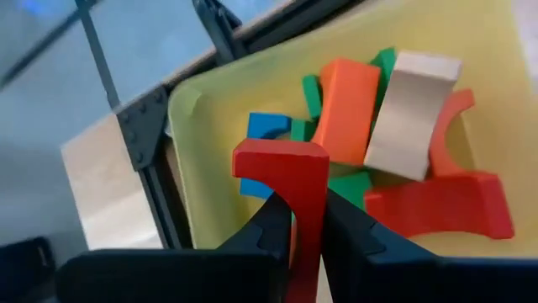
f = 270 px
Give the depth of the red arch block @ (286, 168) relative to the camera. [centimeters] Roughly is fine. Roughly 8 cm.
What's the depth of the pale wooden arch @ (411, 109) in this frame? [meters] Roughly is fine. About 0.14 m.
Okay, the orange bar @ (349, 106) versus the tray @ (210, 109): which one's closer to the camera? the orange bar
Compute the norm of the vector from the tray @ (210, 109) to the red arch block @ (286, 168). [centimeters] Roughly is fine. Roughly 15 cm.
